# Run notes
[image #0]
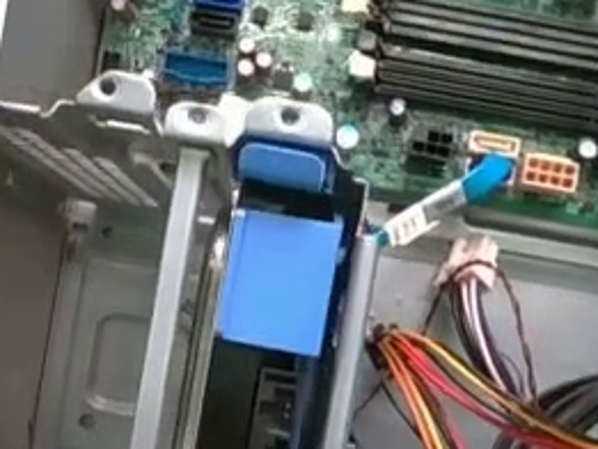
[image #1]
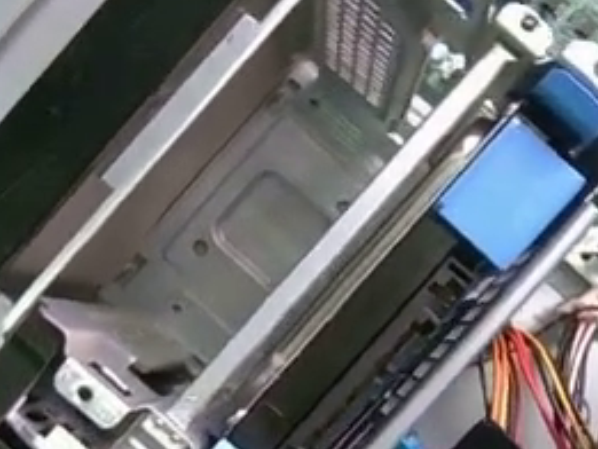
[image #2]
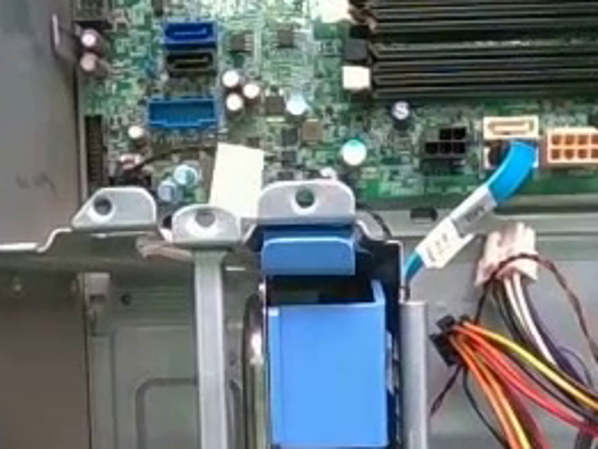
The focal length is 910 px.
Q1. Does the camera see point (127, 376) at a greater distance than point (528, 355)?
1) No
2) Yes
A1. 2)

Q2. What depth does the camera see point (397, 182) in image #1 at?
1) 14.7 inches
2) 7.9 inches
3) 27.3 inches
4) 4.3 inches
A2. 2)

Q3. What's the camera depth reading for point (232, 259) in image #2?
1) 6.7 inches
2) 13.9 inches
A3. 1)

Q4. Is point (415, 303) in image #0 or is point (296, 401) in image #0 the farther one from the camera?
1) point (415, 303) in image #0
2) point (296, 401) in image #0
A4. 1)

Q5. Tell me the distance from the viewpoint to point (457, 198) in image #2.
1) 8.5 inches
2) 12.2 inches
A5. 2)

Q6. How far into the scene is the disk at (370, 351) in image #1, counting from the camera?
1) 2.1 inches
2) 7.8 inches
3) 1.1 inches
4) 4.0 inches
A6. 2)

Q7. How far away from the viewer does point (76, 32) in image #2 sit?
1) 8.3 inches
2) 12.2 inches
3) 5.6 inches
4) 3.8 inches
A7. 2)

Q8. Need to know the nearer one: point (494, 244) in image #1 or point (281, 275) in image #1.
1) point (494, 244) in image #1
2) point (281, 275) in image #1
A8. 1)

